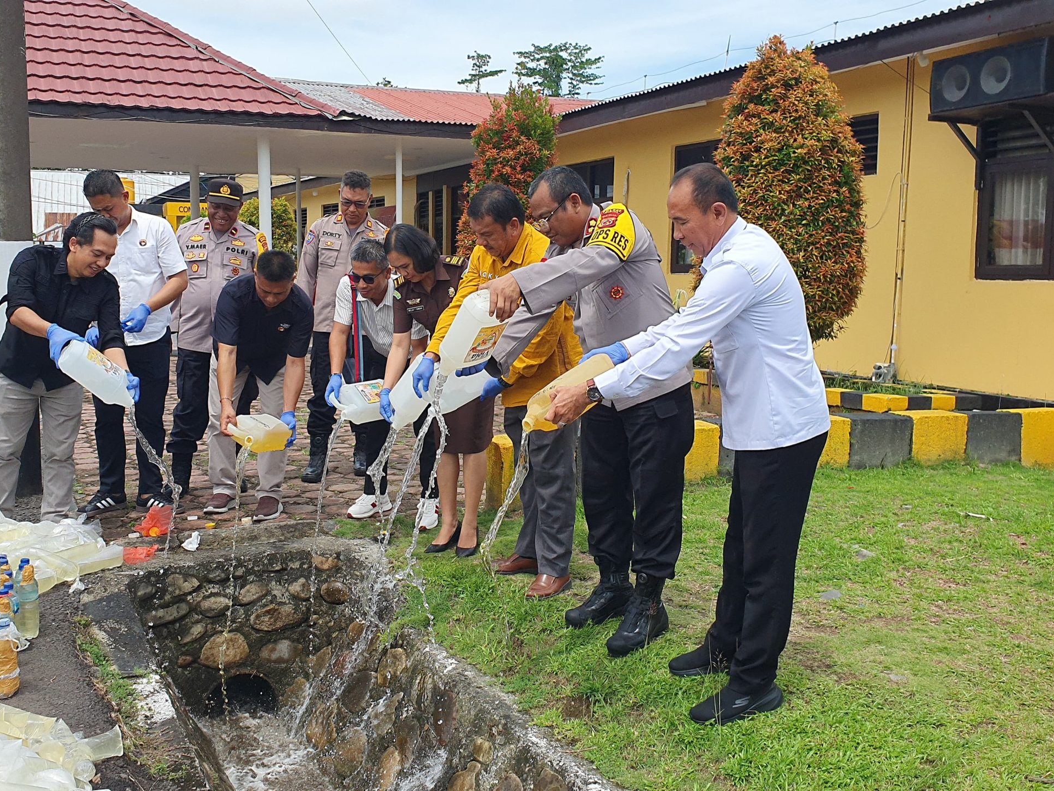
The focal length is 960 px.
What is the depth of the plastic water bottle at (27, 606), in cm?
399.6
